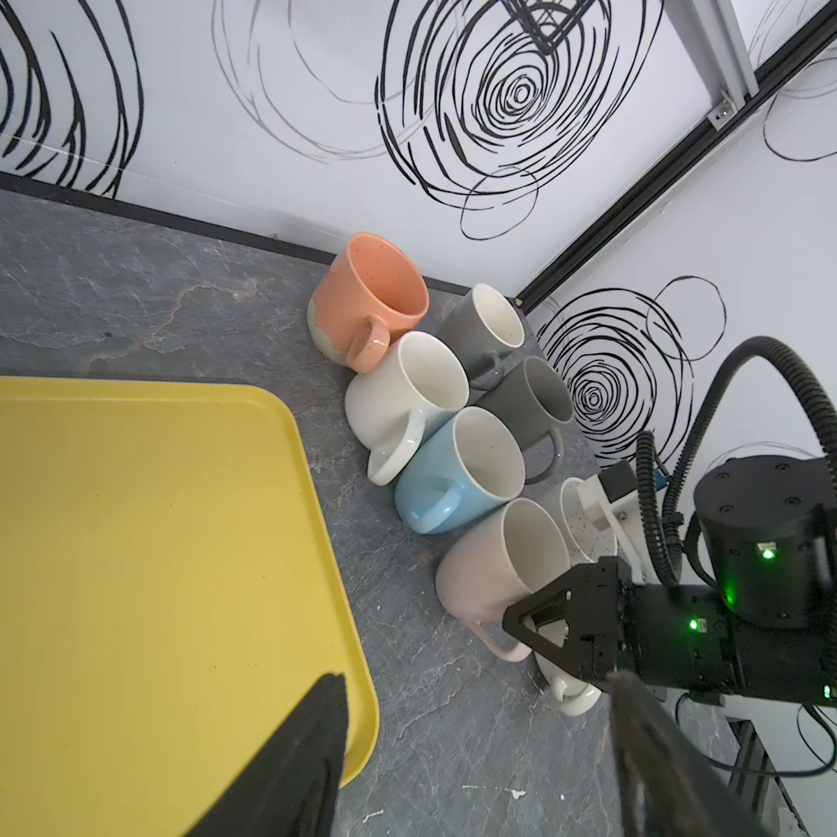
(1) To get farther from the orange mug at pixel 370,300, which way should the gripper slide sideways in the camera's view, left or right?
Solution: right
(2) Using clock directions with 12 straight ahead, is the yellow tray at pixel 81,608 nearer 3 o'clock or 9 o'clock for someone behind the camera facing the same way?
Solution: 9 o'clock
